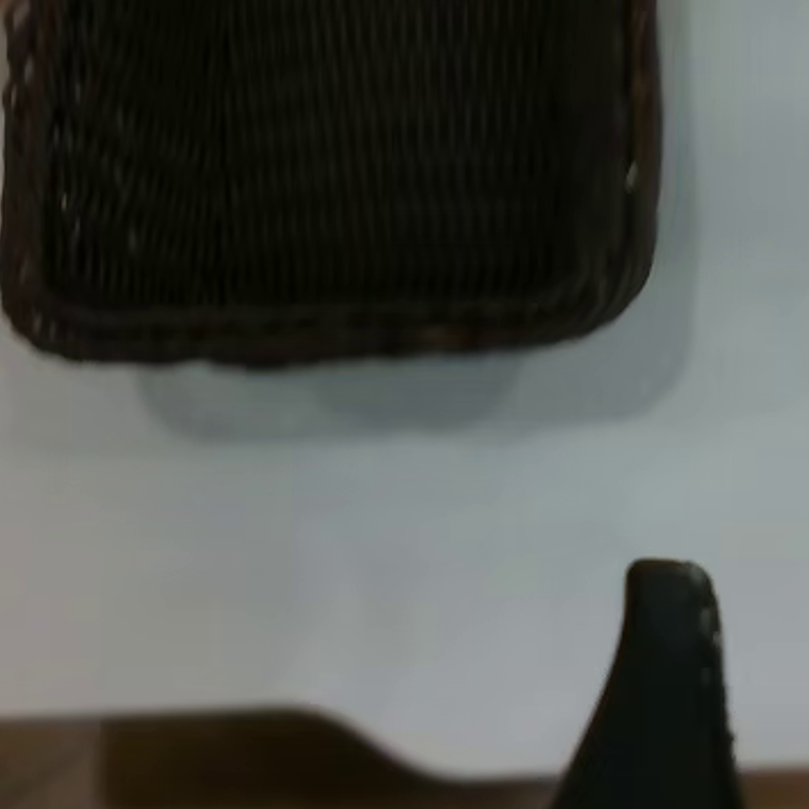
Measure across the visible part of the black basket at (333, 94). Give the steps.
Physical size ~ 21.1 cm
Edges: (10, 42), (655, 42)
Size in pixels = 655 - 10 = 645 px
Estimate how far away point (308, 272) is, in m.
0.50
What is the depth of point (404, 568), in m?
0.47
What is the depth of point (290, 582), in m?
0.47
